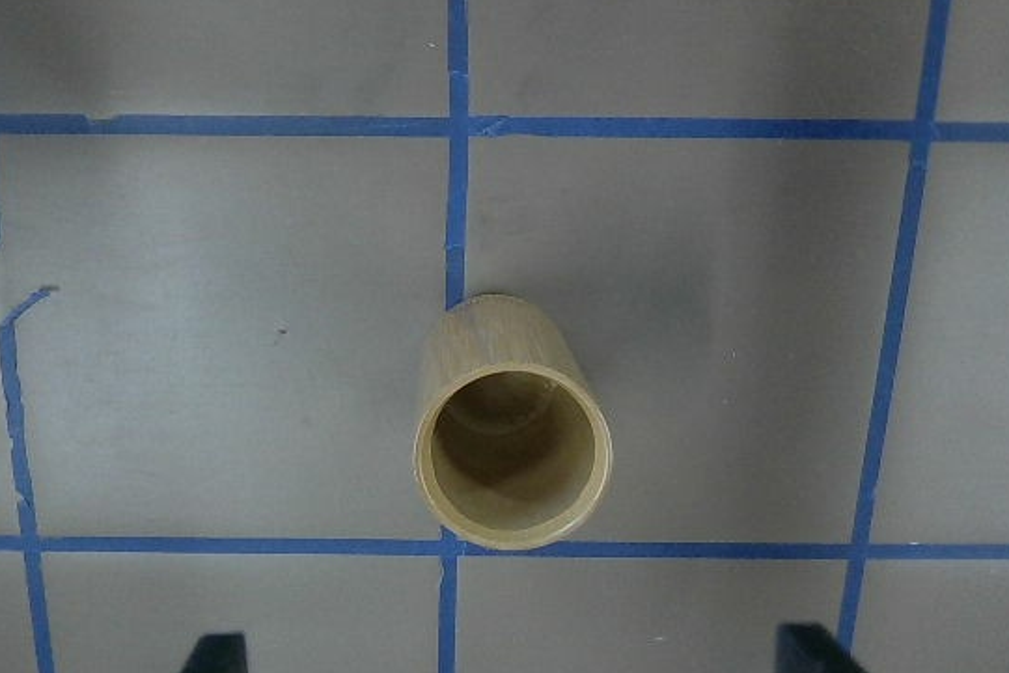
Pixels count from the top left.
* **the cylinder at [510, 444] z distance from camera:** 45.7 centimeters
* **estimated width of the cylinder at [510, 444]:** 7.7 centimeters
